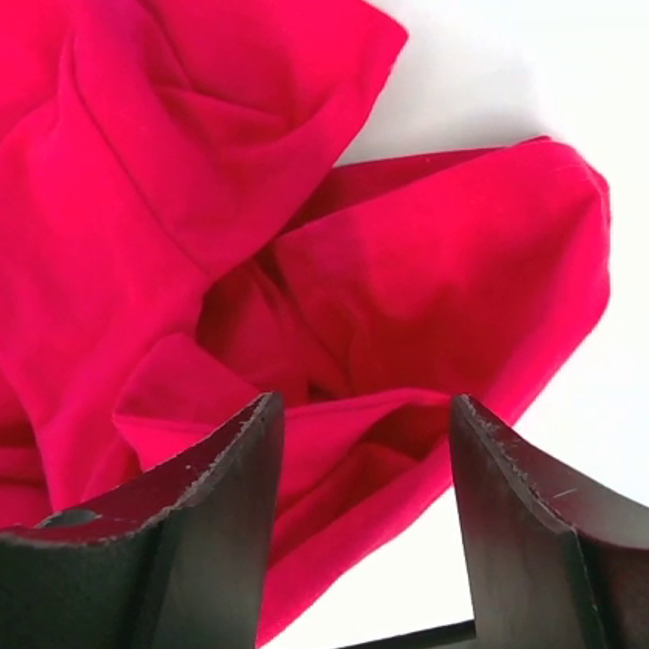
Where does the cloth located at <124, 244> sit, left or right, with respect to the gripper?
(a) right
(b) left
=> b
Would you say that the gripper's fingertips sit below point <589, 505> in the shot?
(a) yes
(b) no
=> b
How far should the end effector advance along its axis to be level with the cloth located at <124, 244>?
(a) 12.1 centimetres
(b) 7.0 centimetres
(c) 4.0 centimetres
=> b
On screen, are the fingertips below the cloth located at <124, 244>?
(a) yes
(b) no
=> a
